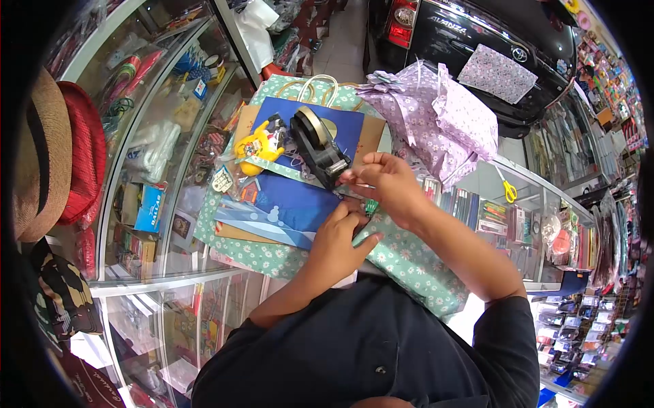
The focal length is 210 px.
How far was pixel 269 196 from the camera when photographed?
1.391 feet

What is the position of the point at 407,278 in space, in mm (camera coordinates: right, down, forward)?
(125, 135, 330)

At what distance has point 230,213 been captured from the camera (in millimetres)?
403

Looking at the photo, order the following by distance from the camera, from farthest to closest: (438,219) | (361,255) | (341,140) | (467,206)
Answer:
(467,206)
(341,140)
(361,255)
(438,219)

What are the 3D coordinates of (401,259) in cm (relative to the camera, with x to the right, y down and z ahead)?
(11.6, 10.3, 34.0)

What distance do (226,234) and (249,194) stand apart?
103mm

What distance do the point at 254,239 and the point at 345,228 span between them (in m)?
0.21

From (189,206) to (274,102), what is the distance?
0.49 metres

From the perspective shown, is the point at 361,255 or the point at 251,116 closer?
the point at 361,255

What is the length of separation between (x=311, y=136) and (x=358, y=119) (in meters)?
0.15

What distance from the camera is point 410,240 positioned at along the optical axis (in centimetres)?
34.8

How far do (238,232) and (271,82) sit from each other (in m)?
0.41

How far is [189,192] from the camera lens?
64.7 centimetres

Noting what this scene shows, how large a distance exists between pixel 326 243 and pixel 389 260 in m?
0.12

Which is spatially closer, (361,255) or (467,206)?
(361,255)

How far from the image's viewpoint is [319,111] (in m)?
0.46

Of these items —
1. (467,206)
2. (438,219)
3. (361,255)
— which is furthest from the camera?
(467,206)

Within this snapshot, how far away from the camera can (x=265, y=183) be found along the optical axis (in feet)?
1.41

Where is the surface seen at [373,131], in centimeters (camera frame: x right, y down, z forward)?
(8.8, -15.6, 44.9)

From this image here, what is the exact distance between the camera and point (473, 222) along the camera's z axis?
2.057 ft

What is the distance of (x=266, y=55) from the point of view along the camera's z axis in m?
0.69

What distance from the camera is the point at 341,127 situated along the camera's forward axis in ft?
1.49
